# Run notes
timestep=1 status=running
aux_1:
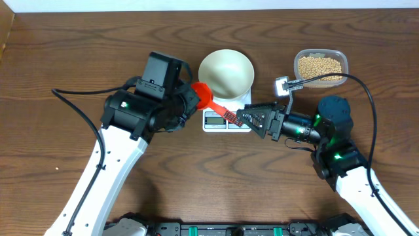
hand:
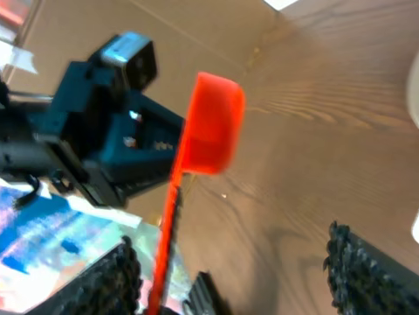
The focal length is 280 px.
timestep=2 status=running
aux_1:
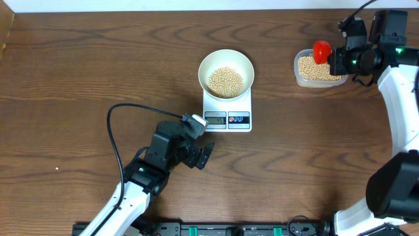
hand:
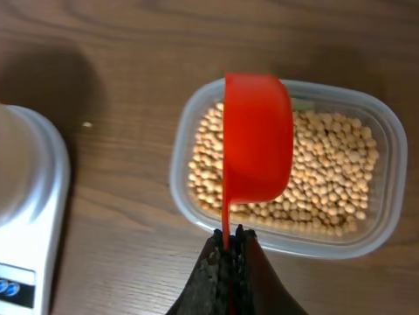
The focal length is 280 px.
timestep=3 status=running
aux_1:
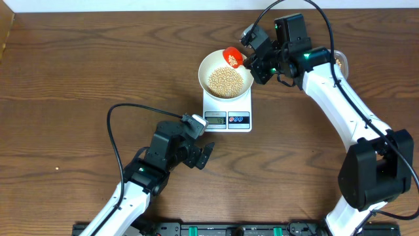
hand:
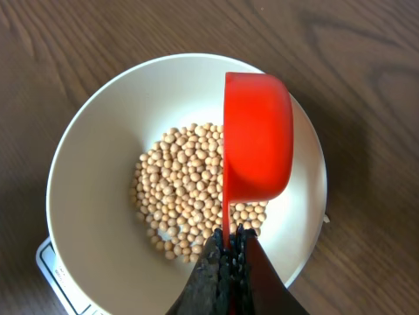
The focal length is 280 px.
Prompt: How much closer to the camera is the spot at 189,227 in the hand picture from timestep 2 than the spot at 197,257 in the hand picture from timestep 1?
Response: 419 mm

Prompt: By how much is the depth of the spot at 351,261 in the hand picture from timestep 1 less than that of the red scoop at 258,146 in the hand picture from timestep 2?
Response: 21 mm

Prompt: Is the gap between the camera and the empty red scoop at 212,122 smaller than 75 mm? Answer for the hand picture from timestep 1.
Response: no

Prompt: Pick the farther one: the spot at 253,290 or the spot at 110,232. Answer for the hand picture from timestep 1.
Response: the spot at 110,232

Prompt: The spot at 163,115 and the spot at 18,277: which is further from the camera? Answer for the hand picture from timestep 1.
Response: the spot at 18,277

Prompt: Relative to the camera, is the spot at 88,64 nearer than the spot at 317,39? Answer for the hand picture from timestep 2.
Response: no

